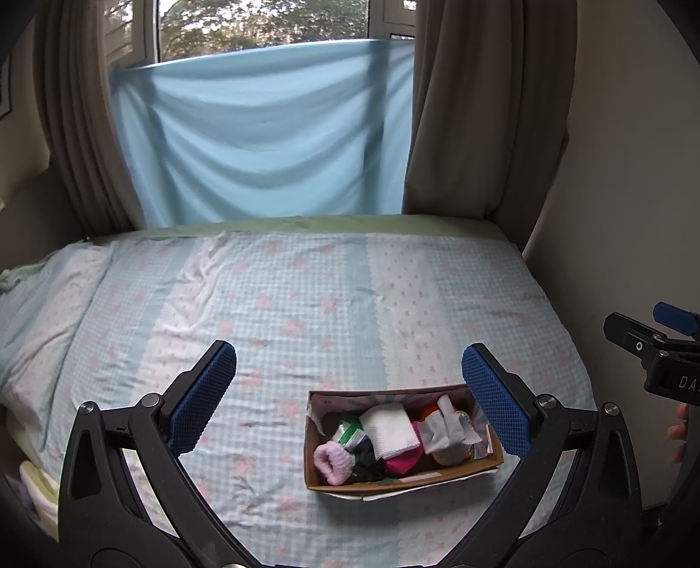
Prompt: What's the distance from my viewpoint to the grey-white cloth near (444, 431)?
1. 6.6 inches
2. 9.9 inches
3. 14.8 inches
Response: 3

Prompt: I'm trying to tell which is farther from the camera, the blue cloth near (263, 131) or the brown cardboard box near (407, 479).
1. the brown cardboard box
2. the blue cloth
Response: 2

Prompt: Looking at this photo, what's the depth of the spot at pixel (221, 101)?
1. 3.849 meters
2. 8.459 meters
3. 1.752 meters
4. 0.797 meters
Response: 4

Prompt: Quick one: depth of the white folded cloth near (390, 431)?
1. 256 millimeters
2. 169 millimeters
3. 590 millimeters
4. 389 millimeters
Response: 4

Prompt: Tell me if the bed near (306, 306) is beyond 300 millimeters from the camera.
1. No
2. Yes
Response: 2

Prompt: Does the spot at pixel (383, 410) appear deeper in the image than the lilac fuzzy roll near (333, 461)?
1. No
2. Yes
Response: 2

